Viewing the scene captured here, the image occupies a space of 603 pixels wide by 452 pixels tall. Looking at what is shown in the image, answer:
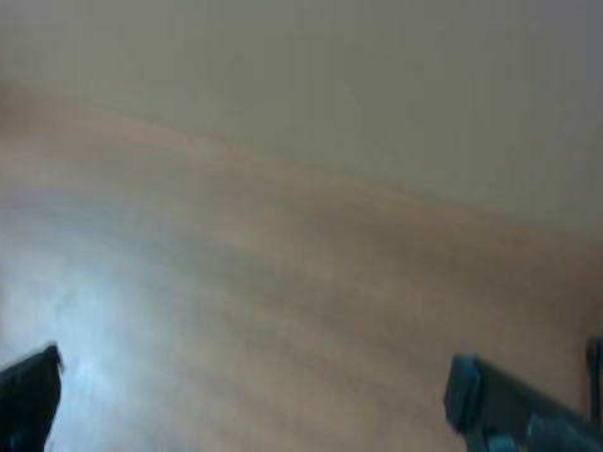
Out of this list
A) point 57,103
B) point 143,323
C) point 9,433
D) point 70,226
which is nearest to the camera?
point 9,433

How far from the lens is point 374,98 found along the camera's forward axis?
1.592ft

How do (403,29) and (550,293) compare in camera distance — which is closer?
(403,29)

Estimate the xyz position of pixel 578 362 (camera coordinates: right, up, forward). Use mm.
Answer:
(252, -125, 397)

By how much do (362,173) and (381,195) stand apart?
0.134 feet

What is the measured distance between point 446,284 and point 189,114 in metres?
0.436

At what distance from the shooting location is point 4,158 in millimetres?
577

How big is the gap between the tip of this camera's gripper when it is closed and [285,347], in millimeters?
307

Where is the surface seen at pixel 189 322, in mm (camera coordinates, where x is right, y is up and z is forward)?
(-114, -97, 402)

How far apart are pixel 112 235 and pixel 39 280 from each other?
3.71 inches

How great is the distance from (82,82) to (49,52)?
7.1 cm

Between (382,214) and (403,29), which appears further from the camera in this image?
(382,214)

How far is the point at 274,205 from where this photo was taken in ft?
1.730

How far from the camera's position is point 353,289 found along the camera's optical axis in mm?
441

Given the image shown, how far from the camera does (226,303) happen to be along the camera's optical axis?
16.55 inches

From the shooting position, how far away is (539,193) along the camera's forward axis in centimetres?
48.7

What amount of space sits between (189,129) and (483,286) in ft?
1.540

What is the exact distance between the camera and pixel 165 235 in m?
0.482

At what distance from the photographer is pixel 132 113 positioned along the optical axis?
0.665 meters

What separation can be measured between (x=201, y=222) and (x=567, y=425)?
46.5 cm

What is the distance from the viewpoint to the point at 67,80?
673 millimetres

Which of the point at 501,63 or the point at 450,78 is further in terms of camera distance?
the point at 450,78

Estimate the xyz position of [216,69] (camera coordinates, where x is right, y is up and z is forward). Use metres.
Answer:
(-0.116, 0.212, 0.542)

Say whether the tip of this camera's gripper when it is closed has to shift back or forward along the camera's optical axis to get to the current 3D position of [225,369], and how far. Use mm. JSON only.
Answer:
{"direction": "forward", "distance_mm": 276}

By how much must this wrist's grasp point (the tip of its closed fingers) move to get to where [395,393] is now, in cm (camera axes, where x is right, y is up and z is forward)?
(9.1, -11.2, 27.1)

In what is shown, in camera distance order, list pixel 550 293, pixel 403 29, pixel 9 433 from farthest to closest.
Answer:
1. pixel 550 293
2. pixel 403 29
3. pixel 9 433

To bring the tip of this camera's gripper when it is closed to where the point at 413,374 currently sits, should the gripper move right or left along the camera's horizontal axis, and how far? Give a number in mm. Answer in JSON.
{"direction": "right", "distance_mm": 110}
